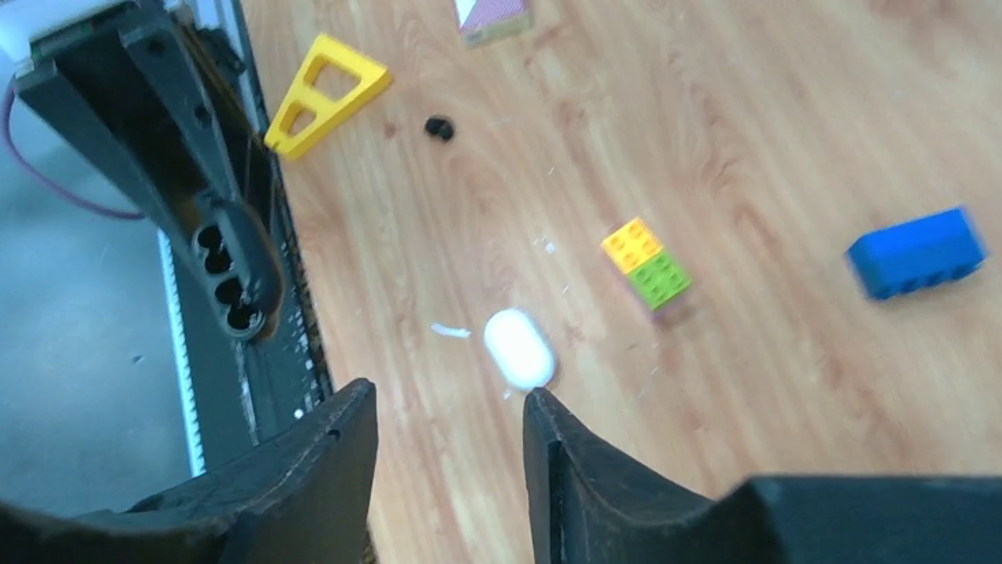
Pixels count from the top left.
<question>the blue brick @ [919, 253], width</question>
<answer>~45 mm</answer>
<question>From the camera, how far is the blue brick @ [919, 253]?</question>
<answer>~387 mm</answer>
